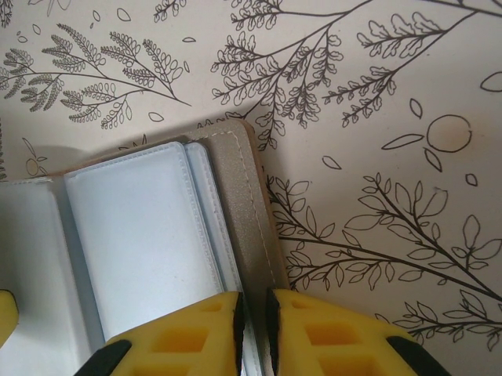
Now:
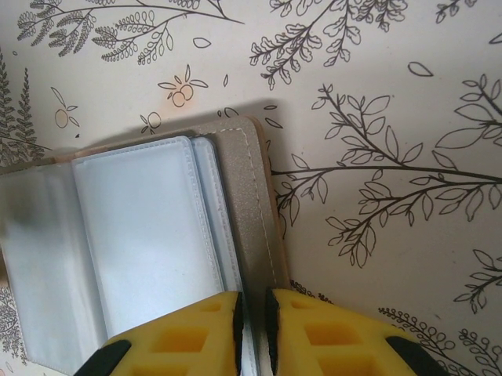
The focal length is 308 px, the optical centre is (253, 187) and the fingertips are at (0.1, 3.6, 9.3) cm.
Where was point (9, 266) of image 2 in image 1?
out of view
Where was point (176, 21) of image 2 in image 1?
[134, 95]
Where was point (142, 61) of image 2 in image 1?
[105, 126]
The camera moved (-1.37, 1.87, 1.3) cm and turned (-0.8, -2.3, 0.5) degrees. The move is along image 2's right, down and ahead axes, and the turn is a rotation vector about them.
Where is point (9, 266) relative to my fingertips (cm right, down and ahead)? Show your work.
In image 1: out of view, so can't triangulate
Depth: about 15.4 cm
Right of the camera: about -12.4 cm
Down from the camera: about 4.0 cm
Offset = (right, down, depth) - fingertips = (-12.4, 4.0, 15.4) - (0.1, 3.6, 9.3) = (-12.5, 0.4, 6.1) cm
Between the fingers? no
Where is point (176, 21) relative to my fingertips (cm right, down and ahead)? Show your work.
In image 1: (134, 95)
Lens distortion: small
Corrected for the turn = (134, 95) rotated by (0.8, 2.3, -0.5) degrees = (147, 93)
Shift in y = 93 - 21 = 72 px
Pixels from centre = 93 - 187 = -94 px
Depth = (focal length * move down - pixels from centre * move ahead) / shift = (308 * 1.87 - (-94) * 1.3) / 72 = (575.96 - (-122.2)) / 72 = 698.16 / 72 = 9.7 cm
Right of the camera = (x - centre x) * depth / focal length = (176 - 253) * 9.7 / 308 = -2.4 cm
Down from the camera = (y - centre y) * depth / focal length = (21 - 187) * 9.7 / 308 = -5.2 cm
Offset = (right, down, depth) - fingertips = (-2.4, -5.2, 9.7) - (0.1, 3.6, 9.3) = (-2.5, -8.8, 0.4) cm
Between the fingers? no
